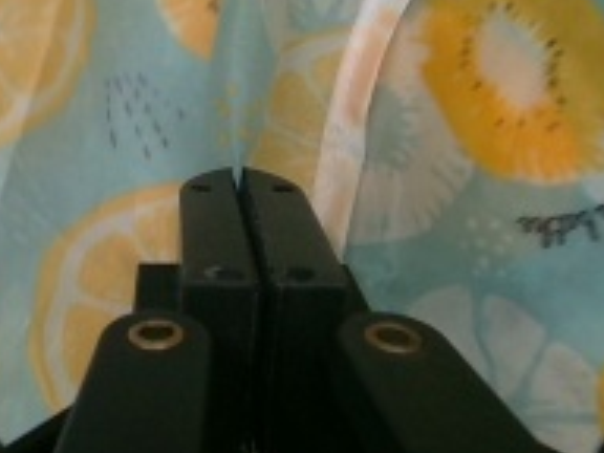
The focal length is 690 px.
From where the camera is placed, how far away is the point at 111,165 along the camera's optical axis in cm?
11.6

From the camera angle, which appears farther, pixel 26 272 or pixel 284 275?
pixel 26 272

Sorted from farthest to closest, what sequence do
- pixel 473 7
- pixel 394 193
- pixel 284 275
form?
pixel 473 7 → pixel 394 193 → pixel 284 275

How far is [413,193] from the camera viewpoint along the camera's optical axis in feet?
0.362

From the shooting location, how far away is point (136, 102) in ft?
0.393

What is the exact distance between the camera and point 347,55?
0.364ft

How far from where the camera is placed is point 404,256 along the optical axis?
0.109m

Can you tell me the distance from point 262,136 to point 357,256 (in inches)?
0.91

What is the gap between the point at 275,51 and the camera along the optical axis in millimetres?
110

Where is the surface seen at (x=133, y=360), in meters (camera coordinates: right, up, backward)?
(-0.016, -0.013, -0.066)

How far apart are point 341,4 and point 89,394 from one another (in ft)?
0.266

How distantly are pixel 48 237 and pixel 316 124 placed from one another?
0.158 feet

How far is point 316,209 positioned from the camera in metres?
0.098

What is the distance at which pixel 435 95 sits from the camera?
12.0cm

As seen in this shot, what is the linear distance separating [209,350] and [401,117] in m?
0.054

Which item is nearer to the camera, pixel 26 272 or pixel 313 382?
pixel 313 382

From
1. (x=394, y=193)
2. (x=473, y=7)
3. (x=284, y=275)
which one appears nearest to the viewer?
(x=284, y=275)

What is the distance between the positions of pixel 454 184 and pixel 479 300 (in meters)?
0.021

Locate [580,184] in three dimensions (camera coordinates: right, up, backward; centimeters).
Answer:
(4.9, 0.8, -13.5)

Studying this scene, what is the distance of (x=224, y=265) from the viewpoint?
79mm

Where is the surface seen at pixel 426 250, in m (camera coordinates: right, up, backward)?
(0.020, -0.004, -0.123)

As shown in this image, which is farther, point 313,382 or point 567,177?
point 567,177
